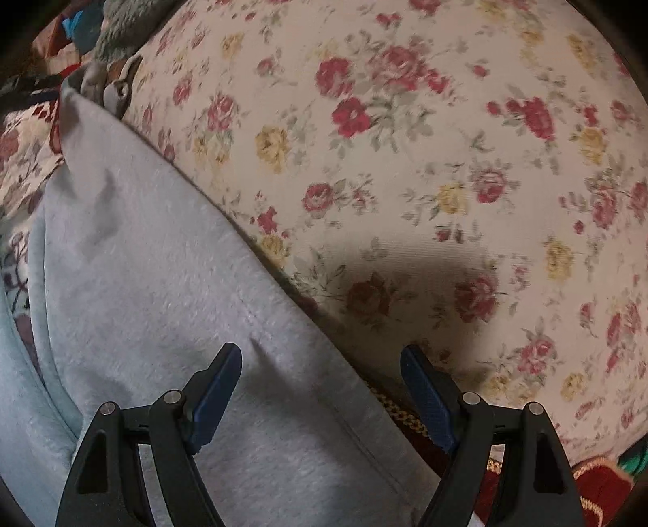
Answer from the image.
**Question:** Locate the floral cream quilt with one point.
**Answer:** (425, 162)

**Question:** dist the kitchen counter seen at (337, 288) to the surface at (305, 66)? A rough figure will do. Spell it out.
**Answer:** not in frame

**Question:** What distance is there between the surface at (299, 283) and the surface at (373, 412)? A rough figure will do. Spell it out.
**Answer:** eighty-nine millimetres

